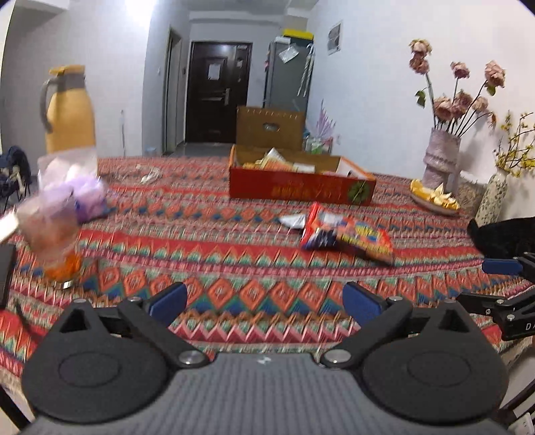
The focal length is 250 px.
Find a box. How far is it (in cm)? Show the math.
Pixel: (259, 127)
Edge pixels: (236, 125), (303, 132)
Span in pixels = sqrt((303 - 236)^2 + (132 - 125)^2) = 67 px
True span: about 38.2 cm
Depth = focal length * true span / span in pixels = 250 * 38.2 / 67 = 142.5 cm
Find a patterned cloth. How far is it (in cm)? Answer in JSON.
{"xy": [259, 293], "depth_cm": 28.2}
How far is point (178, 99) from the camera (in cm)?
393.7
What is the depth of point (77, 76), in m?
0.38
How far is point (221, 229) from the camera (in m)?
0.41
